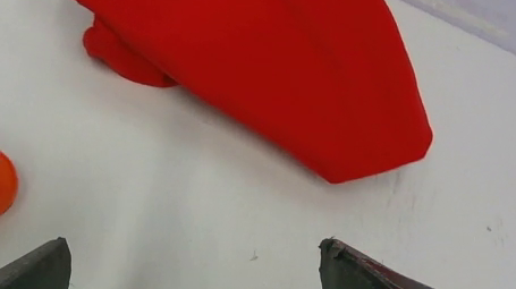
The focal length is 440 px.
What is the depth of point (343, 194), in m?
0.35
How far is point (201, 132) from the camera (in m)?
0.33
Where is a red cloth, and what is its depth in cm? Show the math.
Location: (265, 17)
Endpoints: (90, 53), (405, 53)
Apparent size = 405 - 90 = 315 px
True size ≈ 22.7 cm
Depth = focal length * true size / apparent size = 440 * 22.7 / 315 = 31.7 cm
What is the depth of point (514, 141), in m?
0.44
